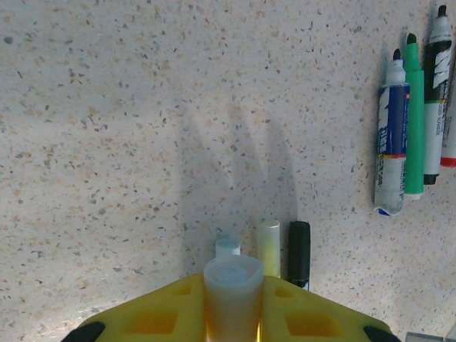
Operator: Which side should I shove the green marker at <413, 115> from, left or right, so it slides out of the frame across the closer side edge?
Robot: left
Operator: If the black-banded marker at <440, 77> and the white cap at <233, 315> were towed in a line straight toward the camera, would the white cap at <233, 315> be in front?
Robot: yes
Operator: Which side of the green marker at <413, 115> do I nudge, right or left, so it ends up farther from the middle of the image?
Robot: left
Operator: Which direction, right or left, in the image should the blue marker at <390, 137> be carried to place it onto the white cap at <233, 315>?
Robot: left
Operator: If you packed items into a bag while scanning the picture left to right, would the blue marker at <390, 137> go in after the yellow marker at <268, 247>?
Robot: yes
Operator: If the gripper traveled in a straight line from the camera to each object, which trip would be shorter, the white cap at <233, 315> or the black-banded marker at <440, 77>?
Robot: the white cap
